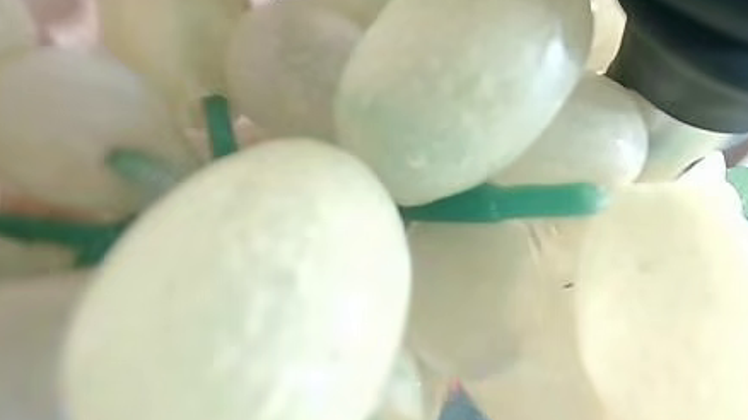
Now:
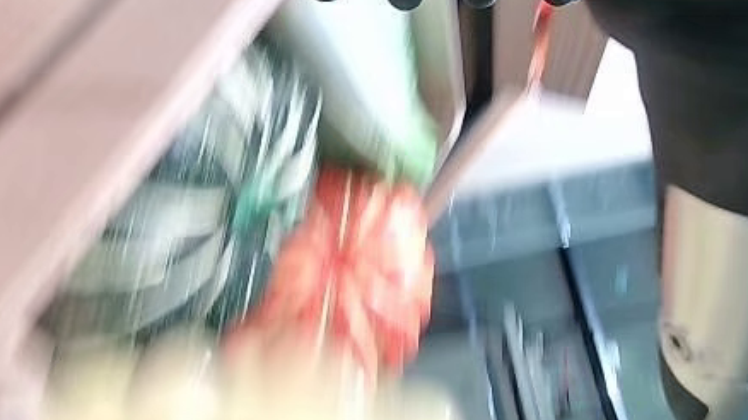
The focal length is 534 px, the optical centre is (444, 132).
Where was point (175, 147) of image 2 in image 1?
hidden
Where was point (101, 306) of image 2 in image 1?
hidden
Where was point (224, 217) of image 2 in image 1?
hidden
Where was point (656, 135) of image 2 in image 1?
on the gripper
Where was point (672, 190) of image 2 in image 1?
on the gripper
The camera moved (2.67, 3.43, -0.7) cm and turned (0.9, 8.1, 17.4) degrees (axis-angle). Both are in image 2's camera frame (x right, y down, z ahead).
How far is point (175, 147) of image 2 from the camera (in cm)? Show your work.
In image 1: hidden, so can't triangulate
Depth by eye ≈ 26.9 cm
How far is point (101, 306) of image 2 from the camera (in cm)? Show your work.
In image 1: hidden, so can't triangulate
Depth by eye ≈ 24.6 cm
